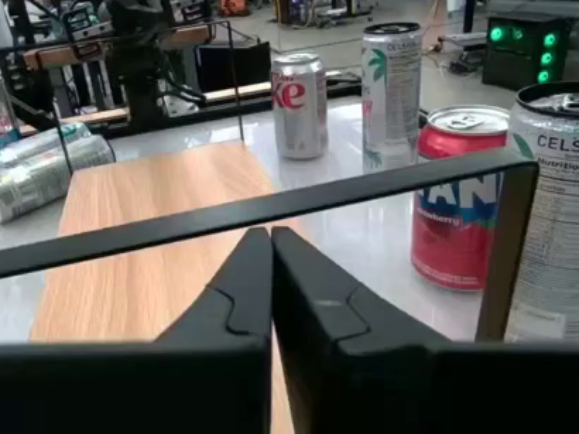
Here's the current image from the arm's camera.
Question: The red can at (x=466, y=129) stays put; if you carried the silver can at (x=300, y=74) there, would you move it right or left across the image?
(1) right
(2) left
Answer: (1) right

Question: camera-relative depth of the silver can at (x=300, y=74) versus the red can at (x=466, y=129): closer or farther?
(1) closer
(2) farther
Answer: (2) farther

